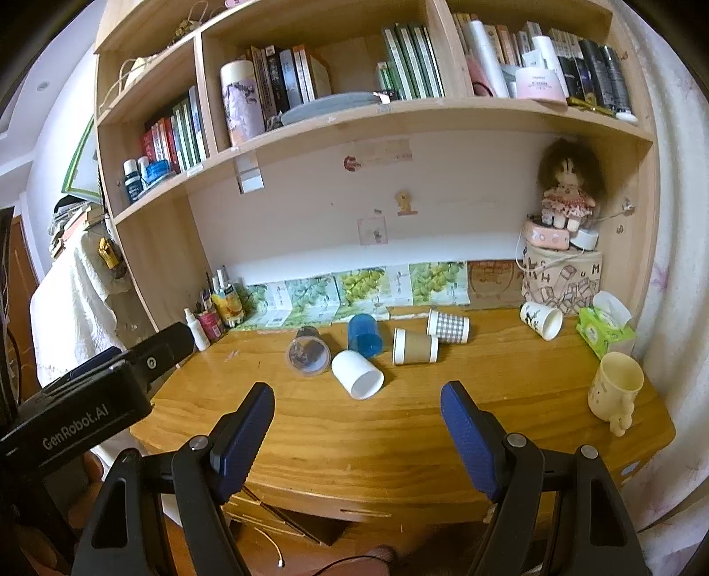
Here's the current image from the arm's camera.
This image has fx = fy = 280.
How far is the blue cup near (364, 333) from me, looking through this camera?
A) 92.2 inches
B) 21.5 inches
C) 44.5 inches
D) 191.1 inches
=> B)
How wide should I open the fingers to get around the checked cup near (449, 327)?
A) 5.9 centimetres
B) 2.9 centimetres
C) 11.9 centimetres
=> A)
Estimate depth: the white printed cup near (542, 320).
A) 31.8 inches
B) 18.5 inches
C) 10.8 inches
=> B)
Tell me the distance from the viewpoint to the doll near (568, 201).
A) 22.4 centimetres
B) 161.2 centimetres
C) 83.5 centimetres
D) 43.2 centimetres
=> D)
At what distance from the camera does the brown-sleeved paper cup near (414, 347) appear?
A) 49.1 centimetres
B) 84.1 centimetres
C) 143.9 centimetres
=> A)
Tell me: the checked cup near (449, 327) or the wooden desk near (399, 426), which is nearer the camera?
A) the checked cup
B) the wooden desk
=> B)
